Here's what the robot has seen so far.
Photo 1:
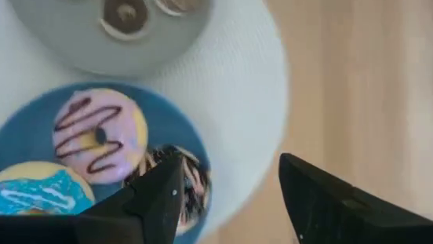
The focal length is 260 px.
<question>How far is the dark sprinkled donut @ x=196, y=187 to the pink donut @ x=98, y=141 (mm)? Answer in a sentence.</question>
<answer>They're about 93mm apart.</answer>
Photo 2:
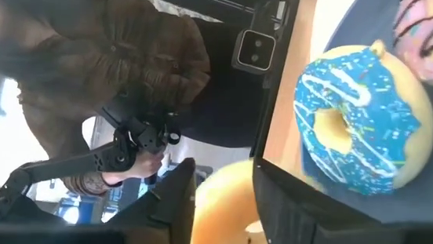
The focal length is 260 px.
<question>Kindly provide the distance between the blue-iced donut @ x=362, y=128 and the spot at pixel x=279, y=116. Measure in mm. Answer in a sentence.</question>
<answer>I'd say 182mm.</answer>
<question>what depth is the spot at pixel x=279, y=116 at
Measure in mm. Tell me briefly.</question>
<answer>About 302mm from the camera.</answer>
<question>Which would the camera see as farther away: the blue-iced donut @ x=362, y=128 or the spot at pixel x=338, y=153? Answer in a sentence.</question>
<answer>The spot at pixel x=338, y=153 is more distant.</answer>
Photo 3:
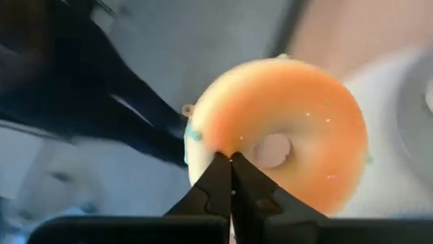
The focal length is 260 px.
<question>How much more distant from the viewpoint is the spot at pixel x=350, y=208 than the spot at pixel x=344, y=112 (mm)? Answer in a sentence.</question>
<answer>It's 150mm farther away.</answer>
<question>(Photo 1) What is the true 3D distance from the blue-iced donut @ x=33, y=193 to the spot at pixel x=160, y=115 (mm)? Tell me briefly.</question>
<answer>Straight line: 123mm.</answer>
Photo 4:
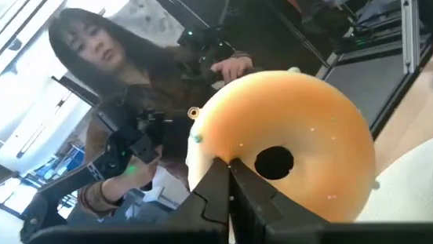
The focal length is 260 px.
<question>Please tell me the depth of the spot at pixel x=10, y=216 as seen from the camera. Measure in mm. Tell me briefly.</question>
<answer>About 2481mm.</answer>
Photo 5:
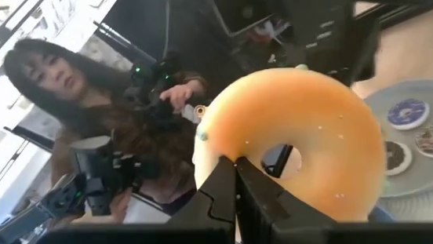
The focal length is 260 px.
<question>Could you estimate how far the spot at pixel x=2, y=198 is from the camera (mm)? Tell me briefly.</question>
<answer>2648mm or so.</answer>
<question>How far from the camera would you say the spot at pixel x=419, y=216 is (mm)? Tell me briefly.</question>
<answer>Depth: 311mm.</answer>
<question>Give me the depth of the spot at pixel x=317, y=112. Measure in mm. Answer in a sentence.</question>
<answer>The spot at pixel x=317, y=112 sits about 111mm away.</answer>
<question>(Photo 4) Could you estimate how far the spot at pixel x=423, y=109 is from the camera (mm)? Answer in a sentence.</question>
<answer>I'd say 466mm.</answer>
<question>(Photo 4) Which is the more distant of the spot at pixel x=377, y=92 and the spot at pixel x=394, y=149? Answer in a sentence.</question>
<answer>I'd go with the spot at pixel x=377, y=92.</answer>
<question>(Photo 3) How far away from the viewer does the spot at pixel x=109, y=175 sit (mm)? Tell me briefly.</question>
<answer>Maybe 1434mm.</answer>
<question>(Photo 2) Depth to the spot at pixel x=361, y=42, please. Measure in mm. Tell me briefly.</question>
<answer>Looks like 177mm.</answer>
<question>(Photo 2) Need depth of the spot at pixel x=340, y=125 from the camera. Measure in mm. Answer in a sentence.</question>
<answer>The spot at pixel x=340, y=125 sits about 146mm away.</answer>
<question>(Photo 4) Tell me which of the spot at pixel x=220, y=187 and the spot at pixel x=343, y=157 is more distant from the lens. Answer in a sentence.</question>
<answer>The spot at pixel x=343, y=157 is deeper.</answer>
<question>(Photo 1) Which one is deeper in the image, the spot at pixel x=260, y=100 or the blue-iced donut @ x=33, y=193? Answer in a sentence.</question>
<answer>It would be the spot at pixel x=260, y=100.</answer>
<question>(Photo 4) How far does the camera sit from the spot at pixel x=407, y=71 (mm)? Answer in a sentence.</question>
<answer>The camera is 547mm from the spot at pixel x=407, y=71.</answer>
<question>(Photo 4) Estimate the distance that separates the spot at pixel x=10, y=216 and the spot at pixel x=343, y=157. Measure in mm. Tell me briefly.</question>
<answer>roughly 3359mm</answer>
